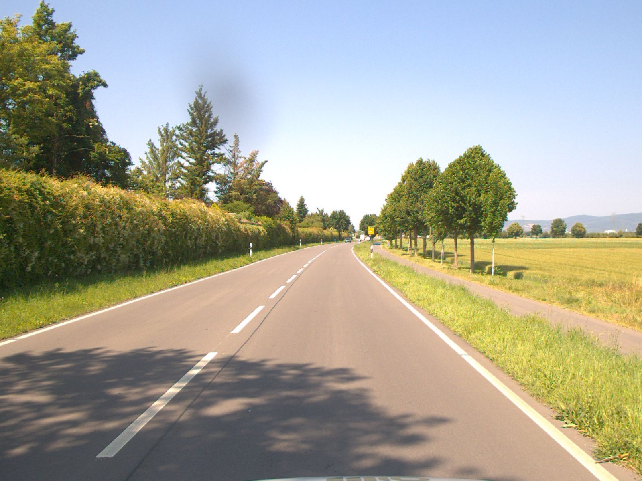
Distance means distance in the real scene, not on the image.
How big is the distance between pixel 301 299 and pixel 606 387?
34.9 ft

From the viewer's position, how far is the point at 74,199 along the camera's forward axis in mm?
18604

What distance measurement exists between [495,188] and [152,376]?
35.0 m

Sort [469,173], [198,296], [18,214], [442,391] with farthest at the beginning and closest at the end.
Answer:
[469,173] > [198,296] > [18,214] > [442,391]

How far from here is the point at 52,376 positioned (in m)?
7.47

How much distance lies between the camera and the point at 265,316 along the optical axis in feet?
41.4

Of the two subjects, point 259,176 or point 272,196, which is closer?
point 259,176

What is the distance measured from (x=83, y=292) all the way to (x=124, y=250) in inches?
252

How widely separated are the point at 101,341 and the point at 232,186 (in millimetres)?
62228

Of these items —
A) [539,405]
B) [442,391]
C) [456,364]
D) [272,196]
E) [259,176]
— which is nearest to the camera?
[539,405]

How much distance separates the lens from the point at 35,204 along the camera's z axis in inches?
640

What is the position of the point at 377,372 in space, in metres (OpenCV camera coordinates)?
(0.65, 1.45, 7.44)

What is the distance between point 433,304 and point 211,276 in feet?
44.8

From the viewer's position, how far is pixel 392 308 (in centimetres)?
1423

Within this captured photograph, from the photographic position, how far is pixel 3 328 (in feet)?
34.8

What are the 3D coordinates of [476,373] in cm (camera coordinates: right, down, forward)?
(177, 145, 734)

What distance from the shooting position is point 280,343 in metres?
9.46

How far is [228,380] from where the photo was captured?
6.93m

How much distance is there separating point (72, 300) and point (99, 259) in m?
7.25

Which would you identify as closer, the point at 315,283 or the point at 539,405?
the point at 539,405

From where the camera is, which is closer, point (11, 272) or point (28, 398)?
point (28, 398)

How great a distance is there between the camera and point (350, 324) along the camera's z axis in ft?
37.6

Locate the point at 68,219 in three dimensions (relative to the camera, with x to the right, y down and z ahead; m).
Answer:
(-7.05, -0.57, 18.37)
